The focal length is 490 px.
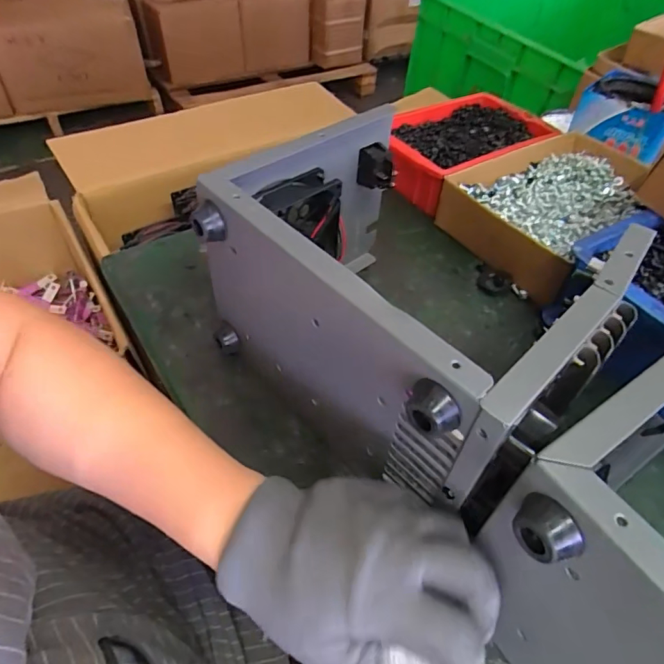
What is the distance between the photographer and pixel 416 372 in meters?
0.224

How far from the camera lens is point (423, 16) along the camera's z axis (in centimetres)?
101.7

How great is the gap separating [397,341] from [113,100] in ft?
7.597

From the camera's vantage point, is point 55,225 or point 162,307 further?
point 55,225

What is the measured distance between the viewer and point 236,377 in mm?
388

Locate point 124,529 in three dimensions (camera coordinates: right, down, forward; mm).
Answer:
(-174, 165, 412)

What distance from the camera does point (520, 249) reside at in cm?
44.5

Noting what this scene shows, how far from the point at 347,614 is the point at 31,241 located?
31.07 inches

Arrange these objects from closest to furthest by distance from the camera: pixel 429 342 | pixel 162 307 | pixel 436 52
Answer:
pixel 429 342
pixel 162 307
pixel 436 52

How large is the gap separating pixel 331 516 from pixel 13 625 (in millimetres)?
138

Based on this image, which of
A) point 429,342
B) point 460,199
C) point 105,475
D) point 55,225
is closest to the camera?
point 429,342

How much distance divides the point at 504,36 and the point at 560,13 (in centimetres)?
42.6

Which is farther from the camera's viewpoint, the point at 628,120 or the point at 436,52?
the point at 436,52

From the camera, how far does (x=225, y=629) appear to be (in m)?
0.401

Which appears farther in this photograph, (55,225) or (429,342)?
(55,225)

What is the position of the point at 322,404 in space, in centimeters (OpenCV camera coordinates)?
(-0.6, 4.8, 32.5)

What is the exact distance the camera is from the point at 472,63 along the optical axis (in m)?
0.999

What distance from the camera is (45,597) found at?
297mm

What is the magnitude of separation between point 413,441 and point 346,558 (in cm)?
6.8

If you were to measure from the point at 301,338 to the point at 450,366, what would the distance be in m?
0.112

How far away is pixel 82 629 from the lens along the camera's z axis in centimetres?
28.8

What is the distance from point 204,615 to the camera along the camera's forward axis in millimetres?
408

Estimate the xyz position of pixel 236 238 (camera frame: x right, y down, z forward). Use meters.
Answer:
(-0.059, -0.057, 0.301)
